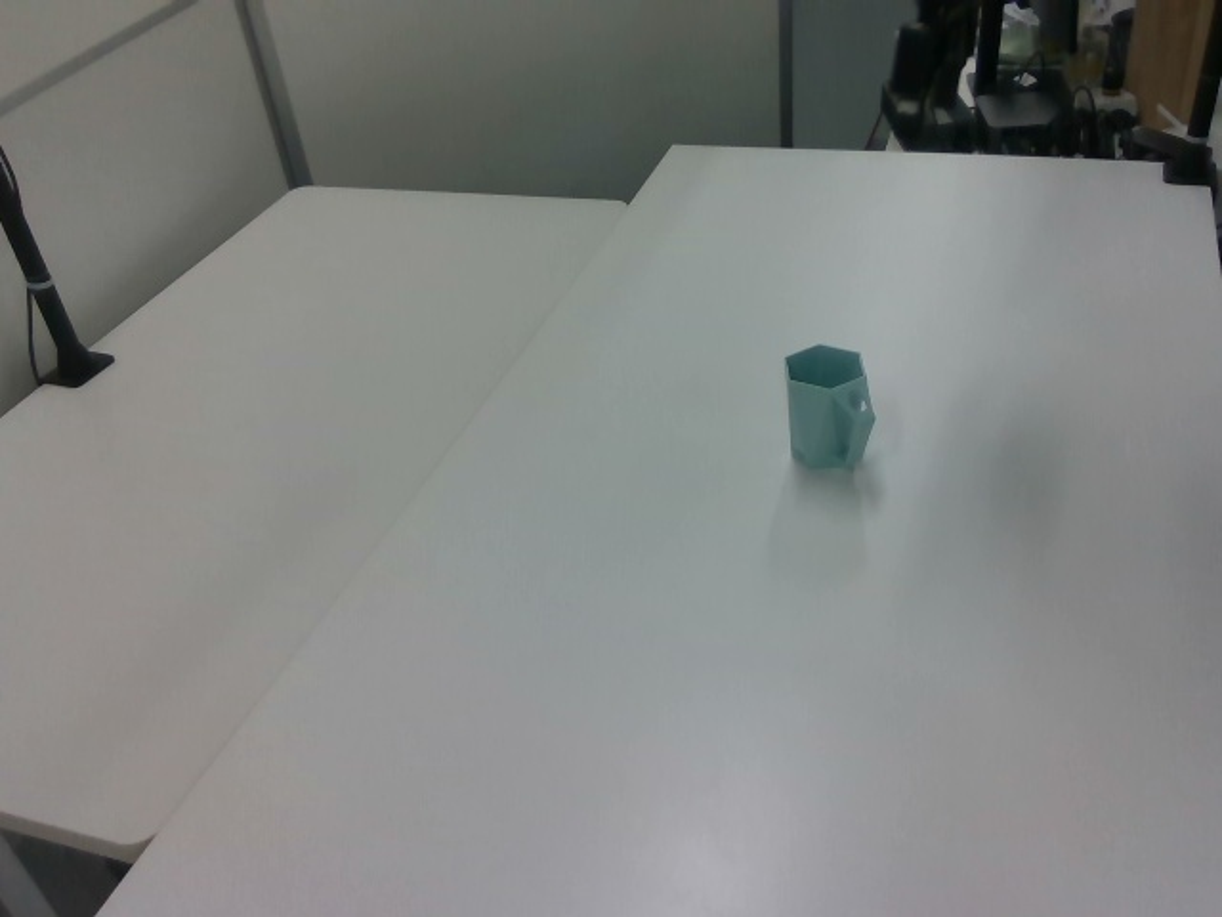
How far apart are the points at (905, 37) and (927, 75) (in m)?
0.04
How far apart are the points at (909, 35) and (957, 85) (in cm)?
13.3
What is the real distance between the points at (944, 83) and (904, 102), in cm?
10.1
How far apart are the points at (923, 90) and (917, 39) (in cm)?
4.9
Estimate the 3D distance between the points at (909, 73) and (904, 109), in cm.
3.1
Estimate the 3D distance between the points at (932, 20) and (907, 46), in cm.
3.6
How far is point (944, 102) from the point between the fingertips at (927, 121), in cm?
4.4
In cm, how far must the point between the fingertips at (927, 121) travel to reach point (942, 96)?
4.5
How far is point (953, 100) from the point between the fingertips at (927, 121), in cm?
4.5
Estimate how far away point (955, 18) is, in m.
1.03
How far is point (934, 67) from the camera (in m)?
1.02
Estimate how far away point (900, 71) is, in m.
1.01
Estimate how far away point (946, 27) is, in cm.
101.7
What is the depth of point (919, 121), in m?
1.04
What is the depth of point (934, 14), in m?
1.00
